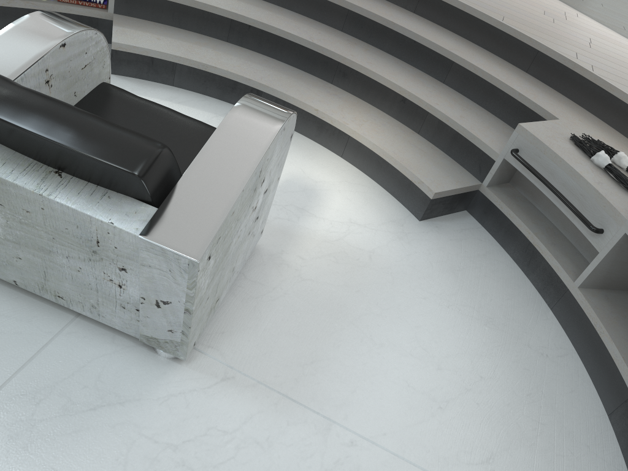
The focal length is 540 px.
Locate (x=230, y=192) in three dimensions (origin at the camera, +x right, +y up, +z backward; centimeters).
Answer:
(-21, 6, -134)

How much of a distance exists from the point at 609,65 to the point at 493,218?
1232 millimetres

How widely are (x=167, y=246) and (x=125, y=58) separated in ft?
6.03

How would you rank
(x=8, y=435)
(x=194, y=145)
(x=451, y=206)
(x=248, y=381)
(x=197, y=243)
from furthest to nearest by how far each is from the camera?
1. (x=451, y=206)
2. (x=194, y=145)
3. (x=248, y=381)
4. (x=8, y=435)
5. (x=197, y=243)

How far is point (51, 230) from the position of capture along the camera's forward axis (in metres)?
1.33

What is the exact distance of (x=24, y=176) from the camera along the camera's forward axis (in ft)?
4.12

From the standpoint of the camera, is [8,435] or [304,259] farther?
[304,259]

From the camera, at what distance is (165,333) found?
1.51 metres

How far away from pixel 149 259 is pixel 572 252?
192 centimetres

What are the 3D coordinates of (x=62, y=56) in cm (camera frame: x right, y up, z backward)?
(-72, 47, -157)

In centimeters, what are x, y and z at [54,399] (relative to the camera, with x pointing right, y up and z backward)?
(-68, -47, -142)

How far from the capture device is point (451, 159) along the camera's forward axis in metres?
2.76

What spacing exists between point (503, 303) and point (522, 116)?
106 cm

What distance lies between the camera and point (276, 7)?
3197 mm

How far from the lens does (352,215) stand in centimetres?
244

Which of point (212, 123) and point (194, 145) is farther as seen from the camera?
point (212, 123)

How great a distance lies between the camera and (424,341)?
1979mm

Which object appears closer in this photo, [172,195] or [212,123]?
[172,195]

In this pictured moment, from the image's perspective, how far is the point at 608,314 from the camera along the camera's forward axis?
214 cm

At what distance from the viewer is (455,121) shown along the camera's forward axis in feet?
8.87

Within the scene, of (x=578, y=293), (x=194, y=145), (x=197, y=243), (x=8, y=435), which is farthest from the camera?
(x=578, y=293)

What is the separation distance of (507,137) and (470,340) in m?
1.17

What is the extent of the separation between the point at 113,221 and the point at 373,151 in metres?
1.65
